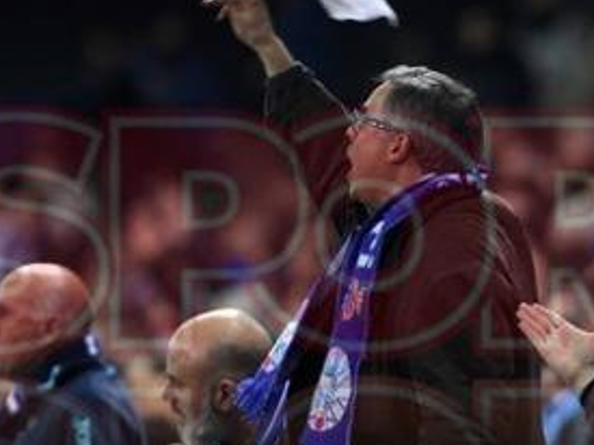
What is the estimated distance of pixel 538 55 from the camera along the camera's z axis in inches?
1623

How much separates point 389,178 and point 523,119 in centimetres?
1227

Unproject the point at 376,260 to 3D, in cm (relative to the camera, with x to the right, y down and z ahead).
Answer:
(19, 9, 1554)

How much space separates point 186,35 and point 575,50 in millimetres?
6486

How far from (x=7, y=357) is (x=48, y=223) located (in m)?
11.1

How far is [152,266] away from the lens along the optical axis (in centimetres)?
2817

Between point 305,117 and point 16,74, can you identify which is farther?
point 16,74

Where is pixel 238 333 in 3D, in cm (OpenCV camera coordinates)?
(-16, 30, 1731)

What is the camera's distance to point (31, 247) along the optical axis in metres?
29.8

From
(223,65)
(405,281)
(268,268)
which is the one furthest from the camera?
(223,65)

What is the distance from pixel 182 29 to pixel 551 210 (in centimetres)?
1804

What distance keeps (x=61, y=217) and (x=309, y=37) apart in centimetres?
1200

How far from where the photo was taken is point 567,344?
14390 mm

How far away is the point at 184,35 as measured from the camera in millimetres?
45527

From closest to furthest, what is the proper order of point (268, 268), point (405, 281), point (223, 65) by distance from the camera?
1. point (405, 281)
2. point (268, 268)
3. point (223, 65)

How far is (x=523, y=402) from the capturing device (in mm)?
15764

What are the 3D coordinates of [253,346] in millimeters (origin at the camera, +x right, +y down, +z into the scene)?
(-117, 338, 17345)

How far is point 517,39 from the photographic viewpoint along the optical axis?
4287 centimetres

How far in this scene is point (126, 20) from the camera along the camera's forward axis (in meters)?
50.4

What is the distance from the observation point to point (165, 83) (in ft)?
139

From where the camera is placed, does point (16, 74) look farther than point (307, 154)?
Yes

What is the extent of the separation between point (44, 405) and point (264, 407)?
291 cm

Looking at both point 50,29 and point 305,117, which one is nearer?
point 305,117
